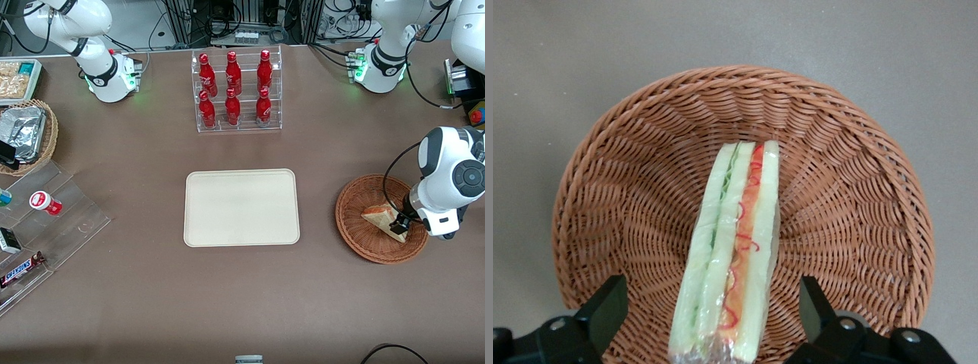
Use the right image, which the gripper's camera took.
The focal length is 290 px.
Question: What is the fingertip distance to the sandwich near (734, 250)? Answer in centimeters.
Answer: ~2.1 centimeters

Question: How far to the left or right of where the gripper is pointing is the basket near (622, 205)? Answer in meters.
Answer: 0.093 meters left

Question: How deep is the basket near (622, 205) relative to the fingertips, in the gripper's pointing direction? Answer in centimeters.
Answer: ~11.2 centimeters

